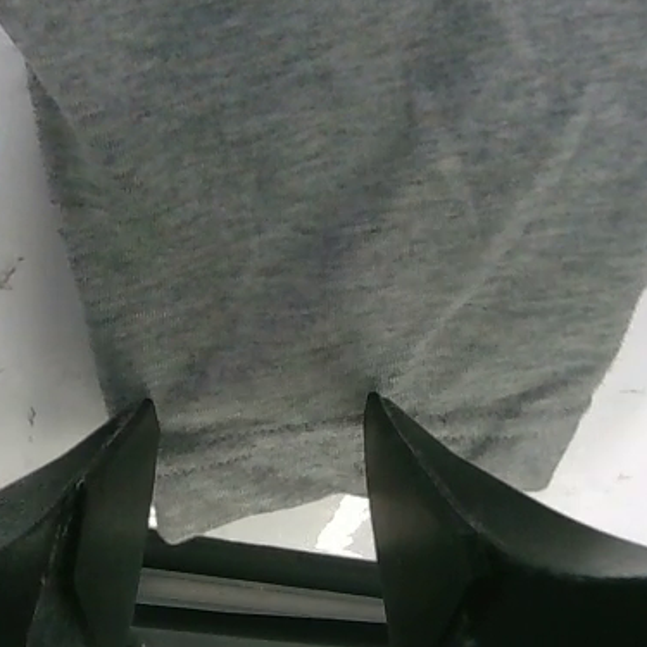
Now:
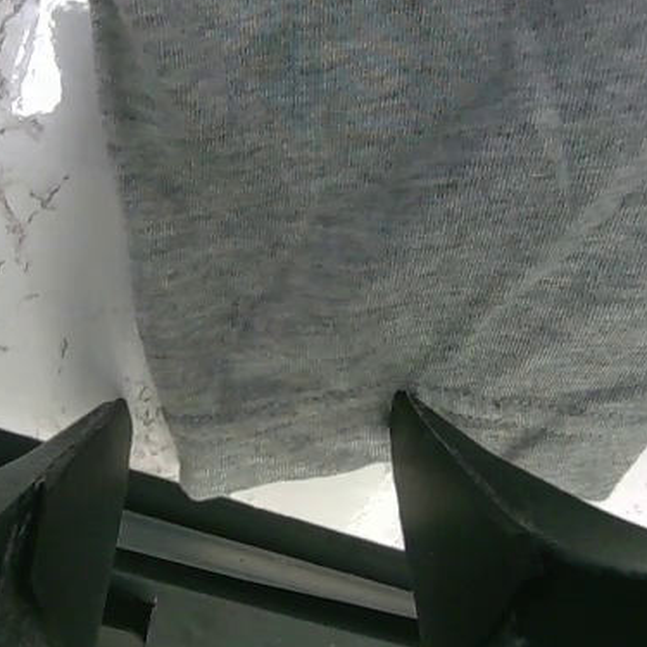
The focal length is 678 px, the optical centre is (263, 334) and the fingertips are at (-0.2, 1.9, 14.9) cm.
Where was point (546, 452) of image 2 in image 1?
[494, 458]
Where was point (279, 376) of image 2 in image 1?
[236, 414]
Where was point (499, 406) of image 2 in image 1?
[445, 422]
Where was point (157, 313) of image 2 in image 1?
[115, 368]
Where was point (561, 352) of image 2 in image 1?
[492, 363]
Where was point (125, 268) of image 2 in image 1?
[84, 336]
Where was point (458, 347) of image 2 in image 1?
[400, 373]
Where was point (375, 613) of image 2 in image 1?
[352, 624]
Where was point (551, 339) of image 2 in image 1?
[481, 353]
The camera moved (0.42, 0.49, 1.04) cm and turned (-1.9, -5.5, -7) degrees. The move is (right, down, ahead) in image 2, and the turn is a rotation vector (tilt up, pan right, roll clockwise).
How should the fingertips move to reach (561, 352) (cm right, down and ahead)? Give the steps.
In image 1: (492, 363)
Lens distortion: small
Without the rotation = (492, 363) rotated by (1.9, 5.5, 7) degrees = (562, 374)
Shift in y = 374 - 352 = 22 px
Pixels from centre = 374 - 334 = 40 px
Depth = (focal length * move down - pixels from centre * move ahead) / shift = (678 * 0.49 - 40 * 1.04) / 22 = (332.22 - 41.6) / 22 = 290.62 / 22 = 13.2 cm
Right of the camera = (x - centre x) * depth / focal length = (561 - 263) * 13.2 / 678 = 5.8 cm
Down from the camera = (y - centre y) * depth / focal length = (352 - 334) * 13.2 / 678 = 0.4 cm
Offset = (right, down, depth) - fingertips = (5.8, 0.4, 13.2) - (-0.2, 1.9, 14.9) = (6.0, -1.5, -1.7) cm
If I closed now, would that point be between the fingertips? no
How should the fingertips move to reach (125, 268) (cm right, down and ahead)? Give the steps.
In image 1: (84, 336)
Lens distortion: small
Without the rotation = (84, 336) rotated by (1.9, 5.5, 7) degrees = (154, 296)
Shift in x = 154 - 125 = 29 px
Pixels from centre = 154 - 263 = -109 px
Depth = (focal length * move right - pixels from centre * move ahead) / shift = (678 * 0.42 - (-109) * 1.04) / 29 = (284.76 - (-113.36)) / 29 = 398.12 / 29 = 13.7 cm
Right of the camera = (x - centre x) * depth / focal length = (125 - 263) * 13.7 / 678 = -2.8 cm
Down from the camera = (y - centre y) * depth / focal length = (268 - 334) * 13.7 / 678 = -1.3 cm
Offset = (right, down, depth) - fingertips = (-2.8, -1.3, 13.7) - (-0.2, 1.9, 14.9) = (-2.6, -3.2, -1.2) cm
If I closed now, would that point be between the fingertips? no
